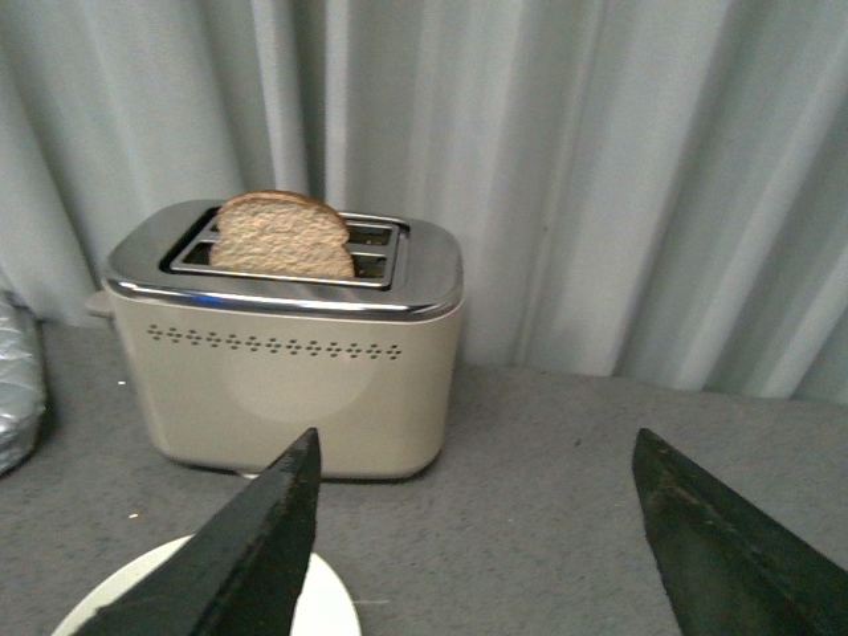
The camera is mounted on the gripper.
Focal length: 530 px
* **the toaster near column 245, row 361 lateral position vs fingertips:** left by 5.2 in
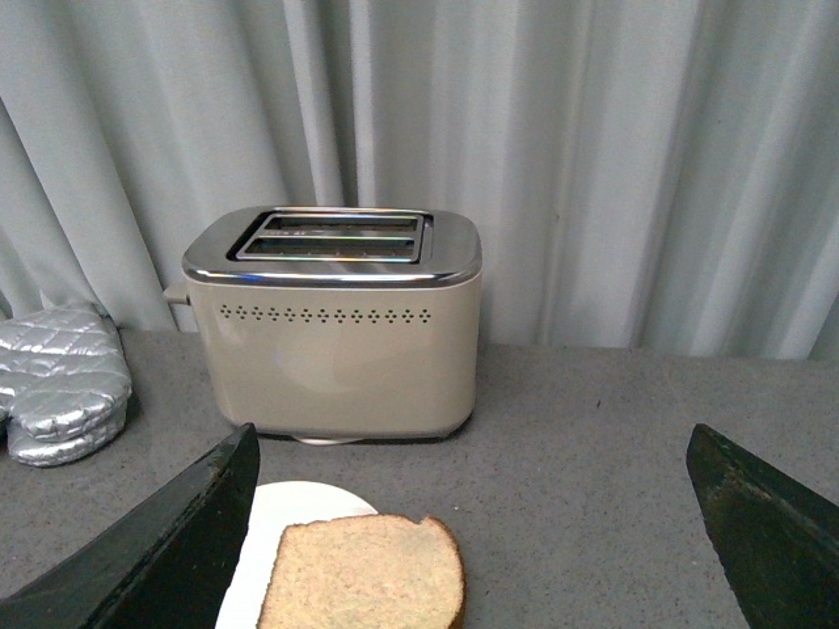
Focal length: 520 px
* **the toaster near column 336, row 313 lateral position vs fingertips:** left by 3.0 in
